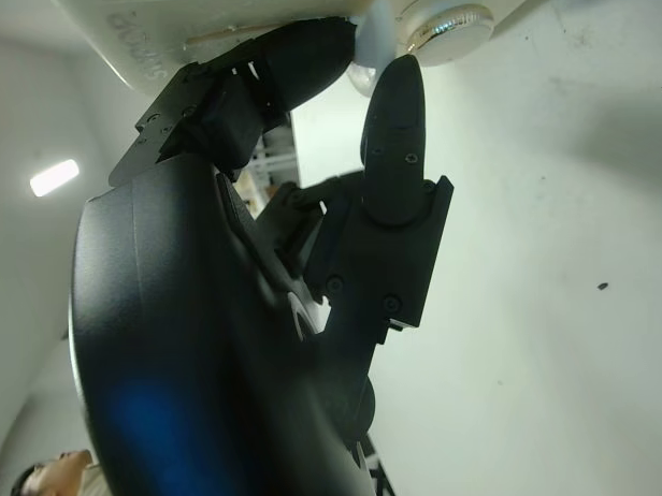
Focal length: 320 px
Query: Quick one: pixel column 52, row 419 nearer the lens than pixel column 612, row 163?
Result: Nope.
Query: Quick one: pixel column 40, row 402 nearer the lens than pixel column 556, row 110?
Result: Nope.
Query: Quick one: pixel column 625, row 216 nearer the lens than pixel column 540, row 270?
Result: Yep.
